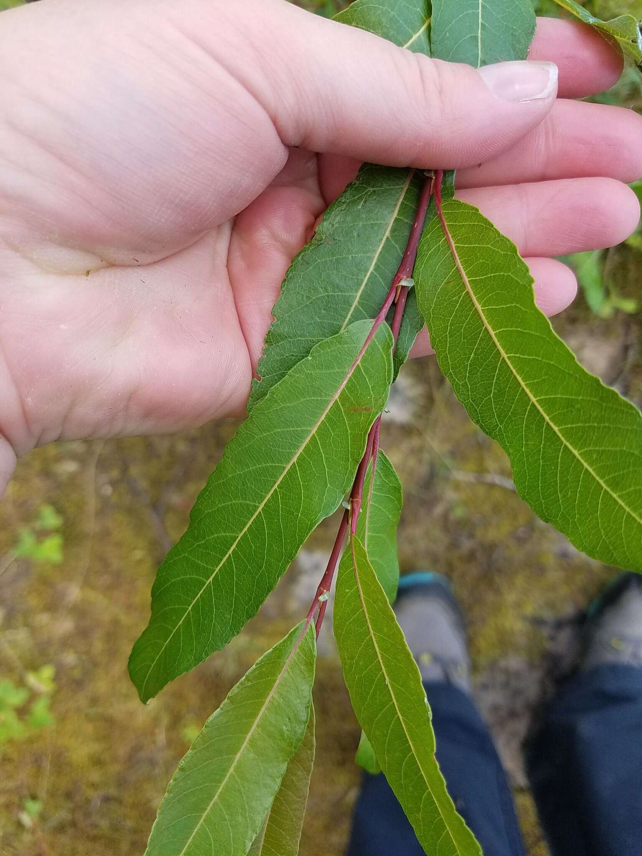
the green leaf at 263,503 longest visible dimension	0.092 meters
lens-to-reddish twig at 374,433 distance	0.175 meters
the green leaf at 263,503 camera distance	0.159 meters
